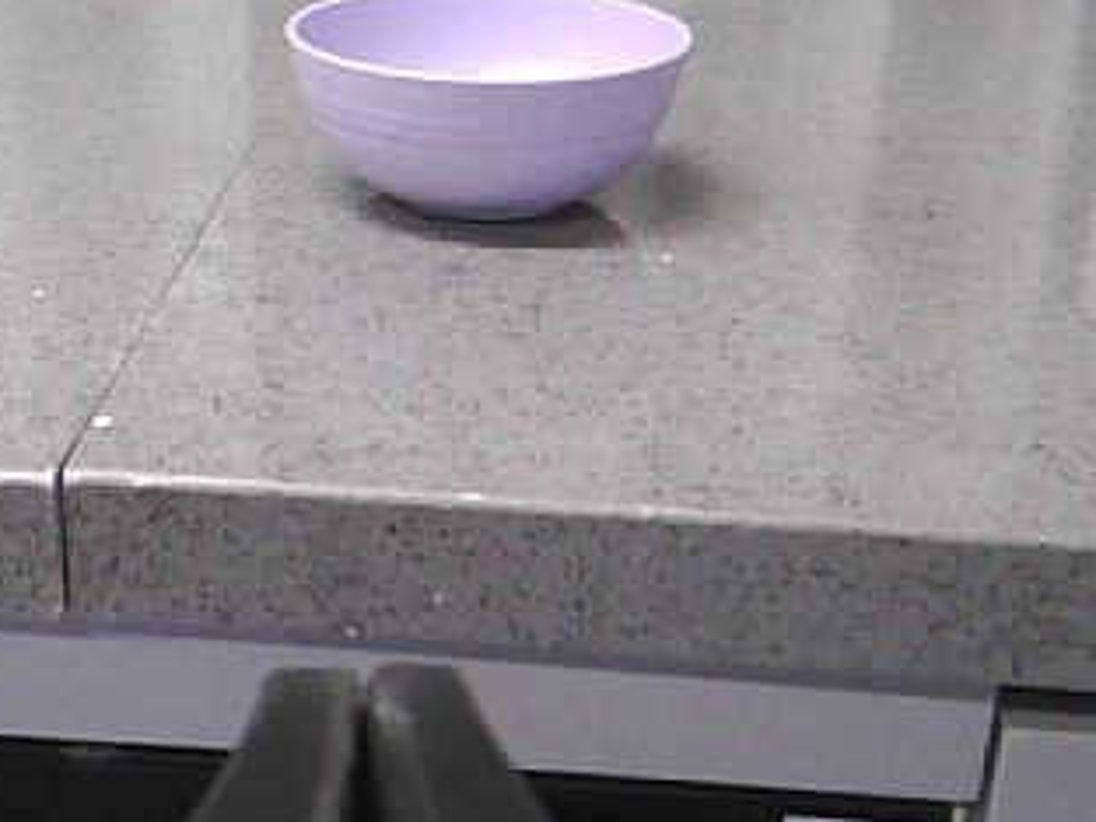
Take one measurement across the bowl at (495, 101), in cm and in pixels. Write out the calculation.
Real size ~ 11.5 cm
Opposite edges: (306, 101), (670, 101)
Size in the image = 670 - 306 = 364 px
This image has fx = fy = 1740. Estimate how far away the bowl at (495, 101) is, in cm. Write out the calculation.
Distance = focal length * real size / size in the image = 1740 * 11.5 / 364 = 55.0 cm
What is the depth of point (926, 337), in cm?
48.8
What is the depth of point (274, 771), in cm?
9.9
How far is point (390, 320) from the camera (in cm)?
49.7
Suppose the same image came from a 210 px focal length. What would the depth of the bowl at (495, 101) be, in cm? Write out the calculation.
Distance = focal length * real size / size in the image = 210 * 11.5 / 364 = 6.6 cm
